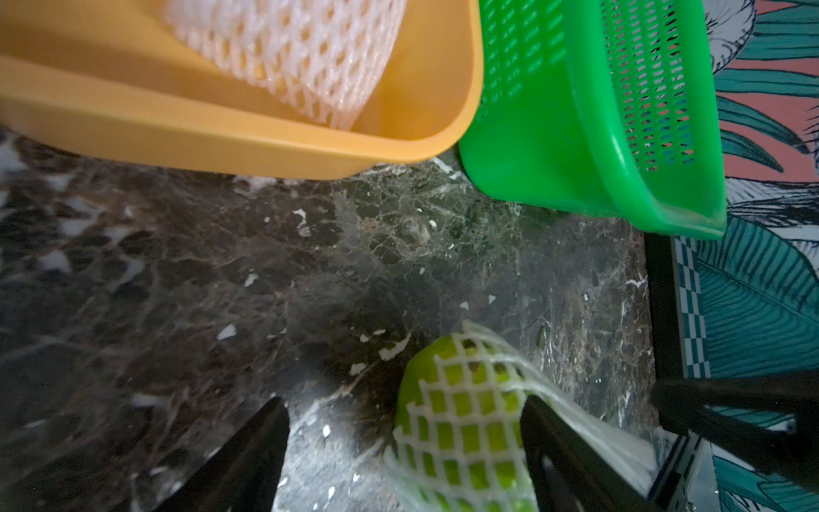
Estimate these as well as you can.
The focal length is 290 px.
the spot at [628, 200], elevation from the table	9 centimetres
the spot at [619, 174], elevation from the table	9 centimetres
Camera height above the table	13 centimetres
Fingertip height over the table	5 centimetres
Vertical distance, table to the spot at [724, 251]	6 centimetres
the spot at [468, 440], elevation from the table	5 centimetres
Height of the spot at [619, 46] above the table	4 centimetres
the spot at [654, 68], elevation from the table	7 centimetres
